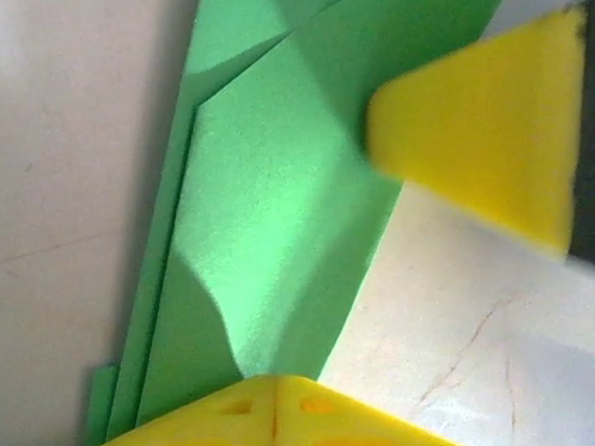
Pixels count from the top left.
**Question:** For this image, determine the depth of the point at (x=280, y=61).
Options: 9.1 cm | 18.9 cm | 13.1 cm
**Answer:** 9.1 cm

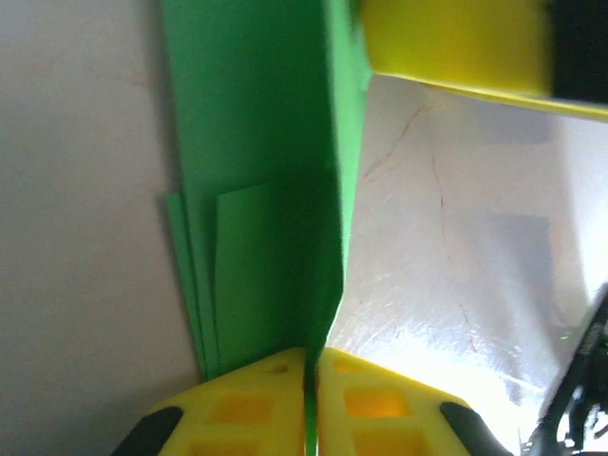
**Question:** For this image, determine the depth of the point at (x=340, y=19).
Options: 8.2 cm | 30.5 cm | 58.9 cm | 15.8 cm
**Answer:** 8.2 cm

